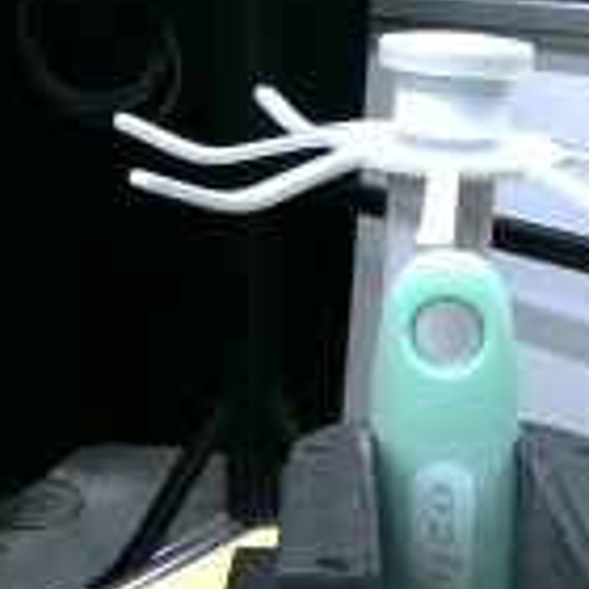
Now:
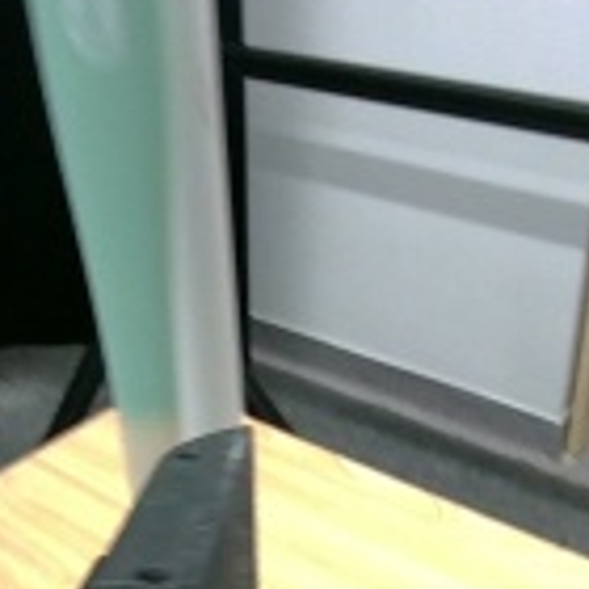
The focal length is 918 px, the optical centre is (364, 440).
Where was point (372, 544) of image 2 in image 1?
out of view
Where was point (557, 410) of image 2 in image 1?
out of view
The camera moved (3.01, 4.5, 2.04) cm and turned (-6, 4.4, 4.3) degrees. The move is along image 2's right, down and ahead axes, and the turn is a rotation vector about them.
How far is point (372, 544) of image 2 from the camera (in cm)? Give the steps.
In image 1: out of view, so can't triangulate
Depth ≈ 60.5 cm
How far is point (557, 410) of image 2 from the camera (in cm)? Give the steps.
In image 1: out of view, so can't triangulate
Depth ≈ 167.2 cm
